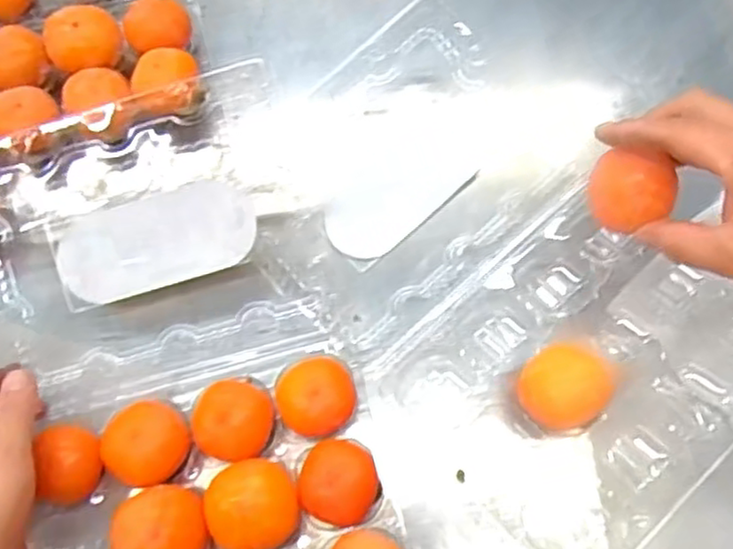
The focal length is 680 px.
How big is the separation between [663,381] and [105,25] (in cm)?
47.8

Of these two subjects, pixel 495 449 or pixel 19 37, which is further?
pixel 19 37

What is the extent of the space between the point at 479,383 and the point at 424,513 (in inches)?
3.70

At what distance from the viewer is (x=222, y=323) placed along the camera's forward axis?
0.475m

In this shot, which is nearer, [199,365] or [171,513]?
[171,513]

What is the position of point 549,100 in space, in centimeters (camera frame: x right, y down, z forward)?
(14.7, -14.0, 54.5)

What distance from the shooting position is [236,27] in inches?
22.74

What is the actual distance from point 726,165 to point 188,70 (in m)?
0.366

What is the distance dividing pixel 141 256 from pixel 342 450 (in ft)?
0.630

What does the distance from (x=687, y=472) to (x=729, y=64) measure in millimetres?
344

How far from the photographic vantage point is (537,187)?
0.513m

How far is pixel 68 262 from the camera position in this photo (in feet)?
1.557

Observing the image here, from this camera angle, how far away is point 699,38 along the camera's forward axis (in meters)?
0.565

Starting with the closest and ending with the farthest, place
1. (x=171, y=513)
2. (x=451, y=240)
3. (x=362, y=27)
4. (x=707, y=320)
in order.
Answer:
(x=171, y=513), (x=707, y=320), (x=451, y=240), (x=362, y=27)

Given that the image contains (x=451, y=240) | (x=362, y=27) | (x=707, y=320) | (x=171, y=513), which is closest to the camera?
(x=171, y=513)

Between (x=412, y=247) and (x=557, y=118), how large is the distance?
15.6 cm

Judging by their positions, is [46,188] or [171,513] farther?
[46,188]

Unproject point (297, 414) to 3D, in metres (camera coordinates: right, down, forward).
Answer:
(-0.043, 0.087, 0.426)

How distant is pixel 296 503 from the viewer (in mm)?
420

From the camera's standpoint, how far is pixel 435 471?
0.460 metres

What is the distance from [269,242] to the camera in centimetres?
49.7

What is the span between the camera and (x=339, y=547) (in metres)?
0.407

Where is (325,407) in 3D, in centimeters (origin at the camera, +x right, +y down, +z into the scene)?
(-2.5, 8.3, 42.7)
